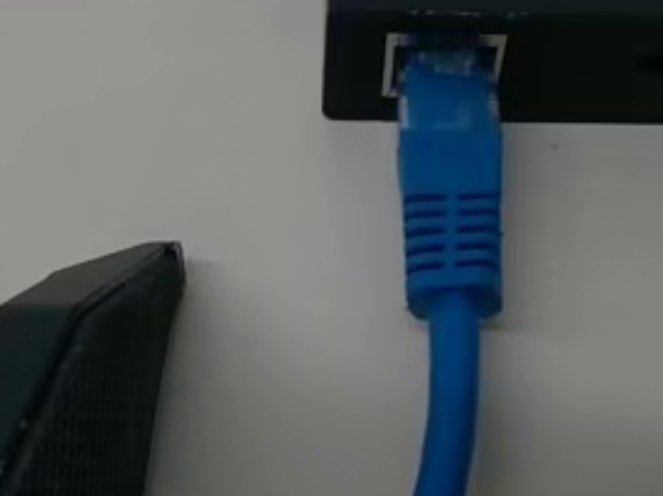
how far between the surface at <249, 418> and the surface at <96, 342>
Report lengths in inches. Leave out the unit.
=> 1.0
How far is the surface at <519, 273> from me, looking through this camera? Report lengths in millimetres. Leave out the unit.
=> 106
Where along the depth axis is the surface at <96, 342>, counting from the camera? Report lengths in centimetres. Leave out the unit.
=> 7.6
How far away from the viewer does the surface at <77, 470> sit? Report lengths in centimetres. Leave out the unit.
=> 7.2
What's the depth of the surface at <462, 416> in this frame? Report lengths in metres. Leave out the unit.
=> 0.086
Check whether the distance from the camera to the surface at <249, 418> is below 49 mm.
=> No
